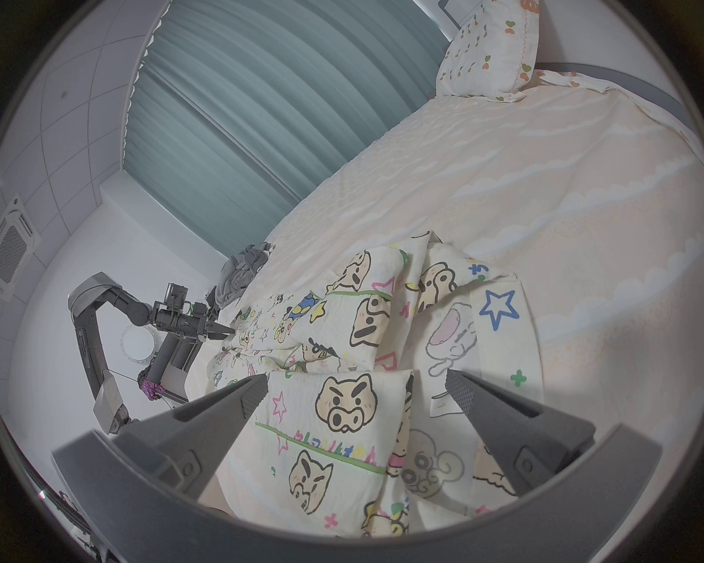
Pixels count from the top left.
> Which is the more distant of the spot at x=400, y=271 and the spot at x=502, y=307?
the spot at x=400, y=271
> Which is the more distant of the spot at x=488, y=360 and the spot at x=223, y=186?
the spot at x=223, y=186
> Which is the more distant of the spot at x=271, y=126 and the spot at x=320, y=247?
the spot at x=271, y=126
